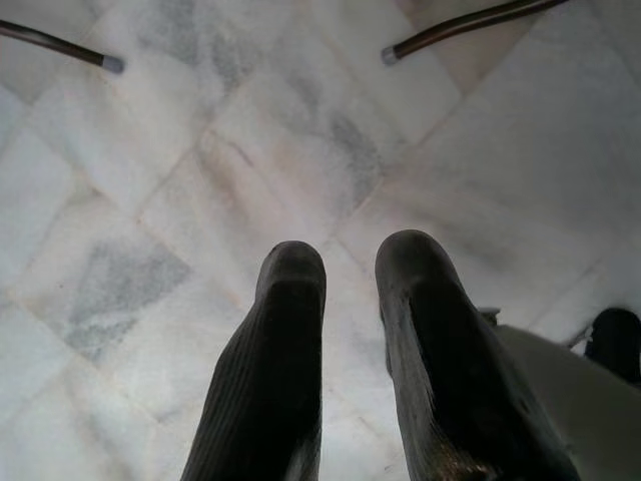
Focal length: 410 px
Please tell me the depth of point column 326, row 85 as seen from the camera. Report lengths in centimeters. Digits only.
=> 65.0
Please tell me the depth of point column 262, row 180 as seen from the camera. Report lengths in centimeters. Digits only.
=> 66.5
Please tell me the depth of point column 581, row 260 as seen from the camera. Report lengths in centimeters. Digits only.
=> 61.5
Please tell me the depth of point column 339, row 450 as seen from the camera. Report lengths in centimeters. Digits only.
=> 66.1
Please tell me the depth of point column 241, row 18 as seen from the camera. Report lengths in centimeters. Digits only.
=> 66.0
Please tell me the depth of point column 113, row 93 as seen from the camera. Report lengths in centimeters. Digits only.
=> 68.6
